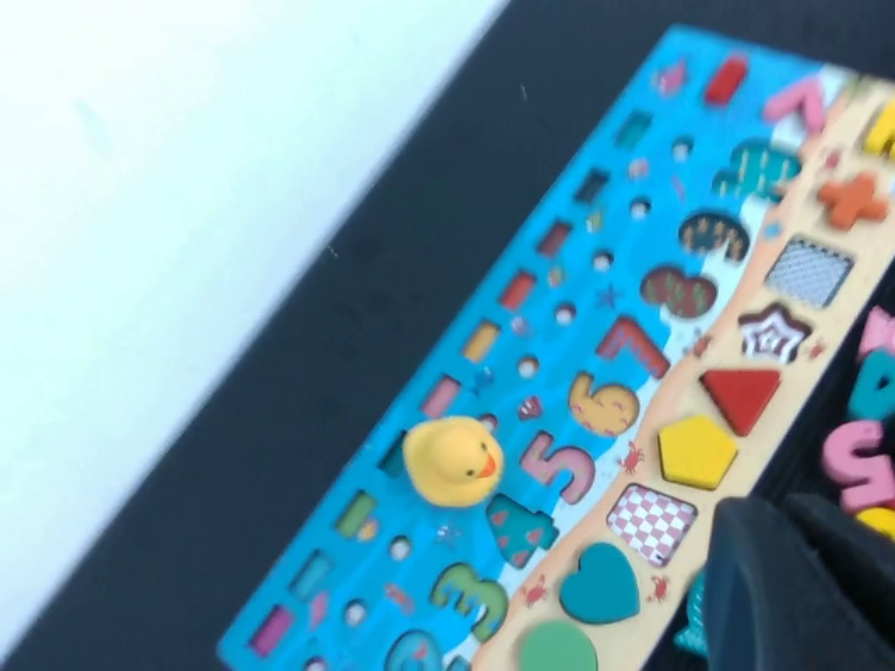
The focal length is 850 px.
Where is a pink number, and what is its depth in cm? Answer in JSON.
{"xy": [574, 460], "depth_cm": 40.7}
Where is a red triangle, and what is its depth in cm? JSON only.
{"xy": [741, 394], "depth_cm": 39.5}
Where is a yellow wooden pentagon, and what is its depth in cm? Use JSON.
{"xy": [697, 450], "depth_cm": 38.9}
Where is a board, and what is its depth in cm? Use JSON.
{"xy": [681, 287], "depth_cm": 43.7}
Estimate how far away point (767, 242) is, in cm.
43.7
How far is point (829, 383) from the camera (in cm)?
39.1
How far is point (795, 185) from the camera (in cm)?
45.1
